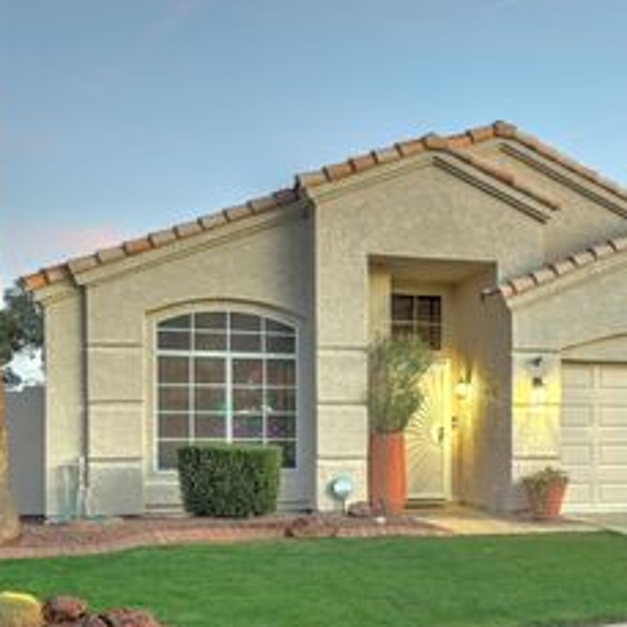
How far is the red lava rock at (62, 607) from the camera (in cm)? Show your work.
Endpoints: (43, 608), (86, 608)
True span ≈ 31.1 cm
Span in the image = 86 - 43 = 43 px
Focal length ≈ 980 px
Depth = focal length · true span / span in the image = 980 · 31.1 / 43 = 708.8 cm
